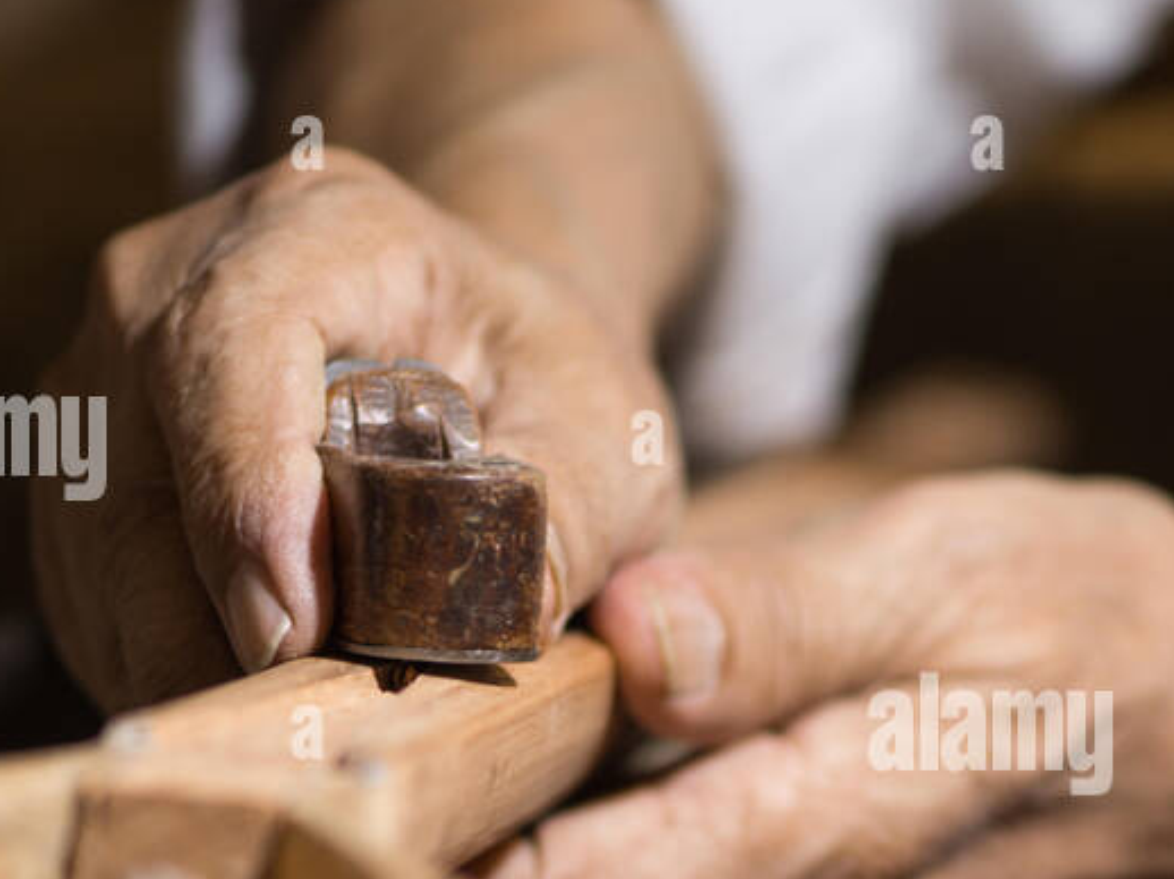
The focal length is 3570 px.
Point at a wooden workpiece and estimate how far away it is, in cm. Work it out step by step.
Location: (316, 773)
Edge pixels: (69, 866), (610, 689)
Size in pixels = √((610 - 69)² + (866 - 689)²) = 569 px
True size ≈ 11.0 cm
Distance = focal length · true size / size in pixels = 3570 · 11.0 / 569 = 69.0 cm
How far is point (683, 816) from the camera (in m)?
0.844
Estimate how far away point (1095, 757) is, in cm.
92.7
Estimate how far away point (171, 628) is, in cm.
82.4
